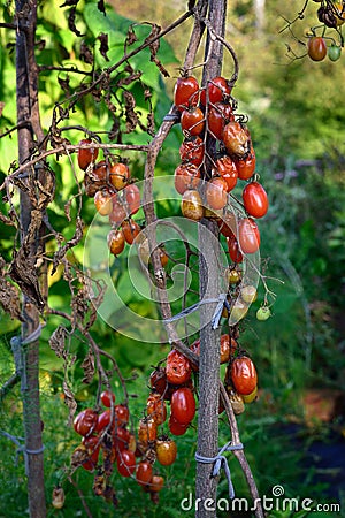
Setting the rotting tomato near x=244, y=375 against the cluster of tomato near x=222, y=164, the bigger one is the cluster of tomato.
The estimated length of the red tomato near x=248, y=235 is four centimetres.
The rotting tomato near x=244, y=375 is approximately three centimetres in width.
The red tomato near x=248, y=235 appears at a camera distance of one hundred twenty-five centimetres.
Measured across, the cluster of tomato near x=222, y=164 comes to nine centimetres.
The camera sees the cluster of tomato near x=222, y=164 at a depth of one hundred twenty-three centimetres.
The estimated distance from the red tomato near x=248, y=235 to the cluster of tomato near x=222, y=164 is nine centimetres.
